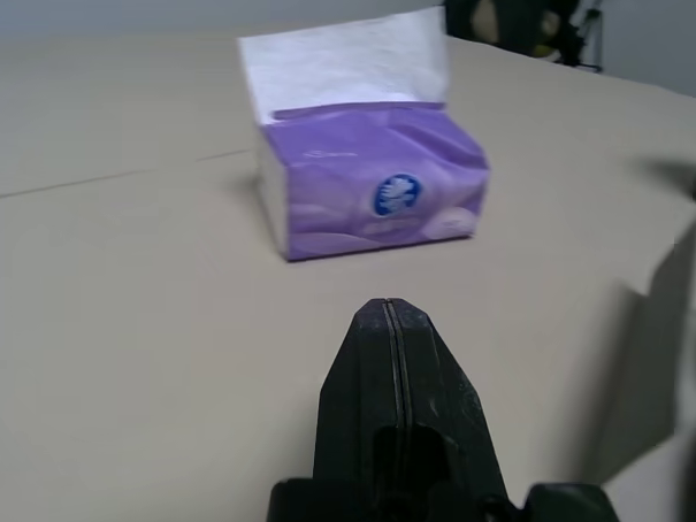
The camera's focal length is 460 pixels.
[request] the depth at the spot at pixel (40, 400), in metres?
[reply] 0.172 m.
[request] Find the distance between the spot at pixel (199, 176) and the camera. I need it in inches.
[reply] 13.4 in.
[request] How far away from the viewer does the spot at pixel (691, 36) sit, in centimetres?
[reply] 193.8 cm.
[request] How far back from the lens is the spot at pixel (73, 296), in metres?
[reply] 0.223 m.
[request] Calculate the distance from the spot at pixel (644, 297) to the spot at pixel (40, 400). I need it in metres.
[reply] 0.288 m.
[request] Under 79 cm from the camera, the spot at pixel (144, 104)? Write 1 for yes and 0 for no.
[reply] 1
